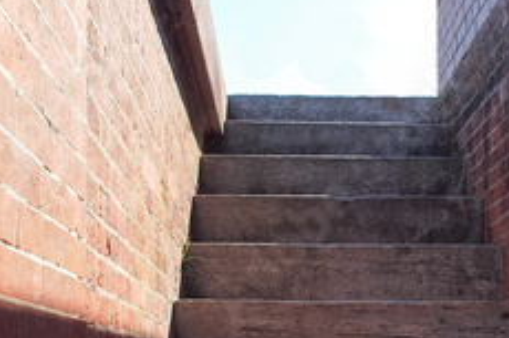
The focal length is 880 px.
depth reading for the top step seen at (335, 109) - 3.38 metres
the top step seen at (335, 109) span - 0.80 metres
